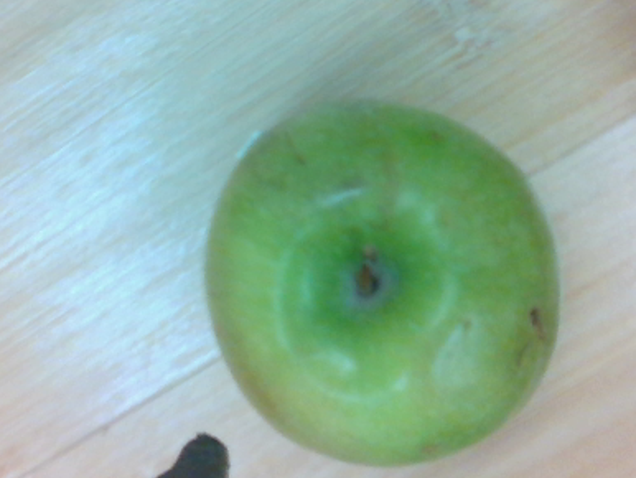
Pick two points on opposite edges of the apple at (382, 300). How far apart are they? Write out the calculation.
True size ≈ 5.8 cm
Endpoints: (382, 104), (382, 463)
Apparent size = 463 - 104 = 359 px
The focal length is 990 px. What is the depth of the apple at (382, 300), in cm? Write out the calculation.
Depth = focal length × true size / apparent size = 990 × 5.8 / 359 = 16.0 cm
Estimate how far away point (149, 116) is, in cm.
20.3
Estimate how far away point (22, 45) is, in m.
0.204
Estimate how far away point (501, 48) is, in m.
0.194
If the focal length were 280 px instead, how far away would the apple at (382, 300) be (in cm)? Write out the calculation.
Depth = focal length × true size / apparent size = 280 × 5.8 / 359 = 4.5 cm
